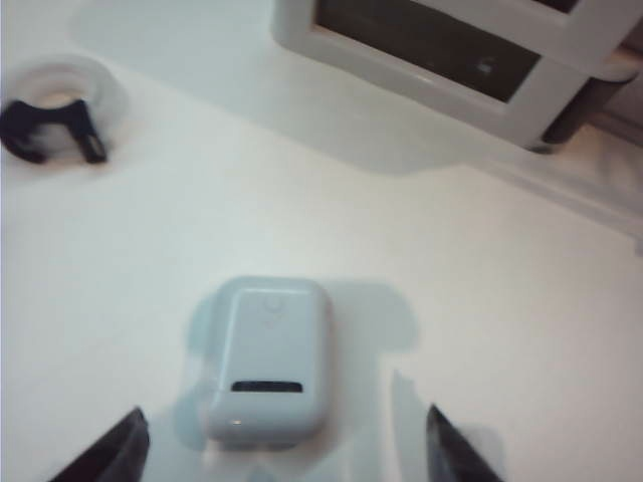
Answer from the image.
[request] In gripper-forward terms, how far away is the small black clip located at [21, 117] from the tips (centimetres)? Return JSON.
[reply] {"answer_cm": 11.0}
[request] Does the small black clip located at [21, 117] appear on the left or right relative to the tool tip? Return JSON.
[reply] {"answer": "left"}
